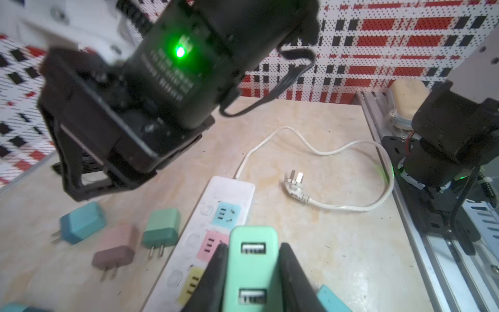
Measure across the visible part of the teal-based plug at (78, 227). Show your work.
Actual size ≈ 4.3 cm
Edges: (70, 212), (84, 239)
Apparent size = sqrt((84 - 70)^2 + (239 - 212)^2) = 30 px
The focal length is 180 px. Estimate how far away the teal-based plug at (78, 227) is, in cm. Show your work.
Depth = focal length * actual size / apparent size = 180 * 4.3 / 30 = 25.8 cm
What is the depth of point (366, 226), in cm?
26.2
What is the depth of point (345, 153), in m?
0.364
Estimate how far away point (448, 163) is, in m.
0.239
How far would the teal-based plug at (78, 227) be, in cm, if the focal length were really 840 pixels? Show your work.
Depth = focal length * actual size / apparent size = 840 * 4.3 / 30 = 120.4 cm
